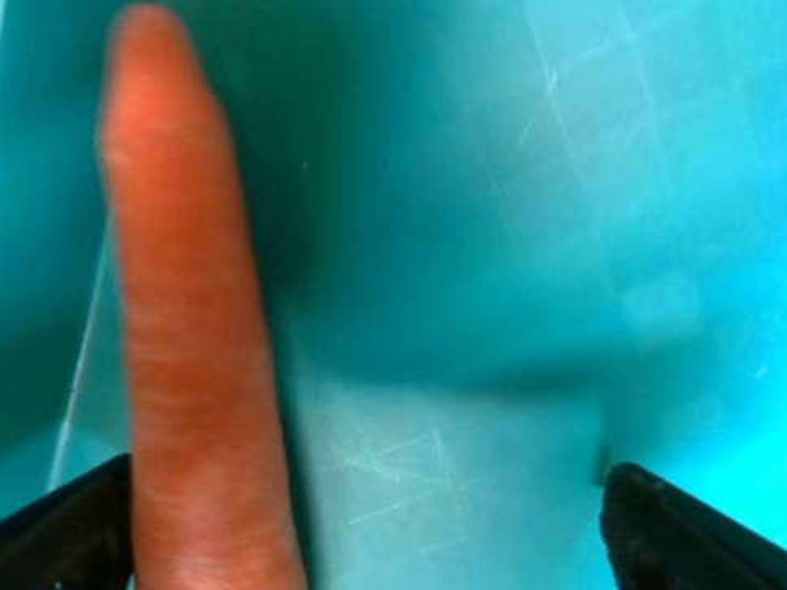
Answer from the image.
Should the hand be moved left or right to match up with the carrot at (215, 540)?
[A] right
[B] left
B
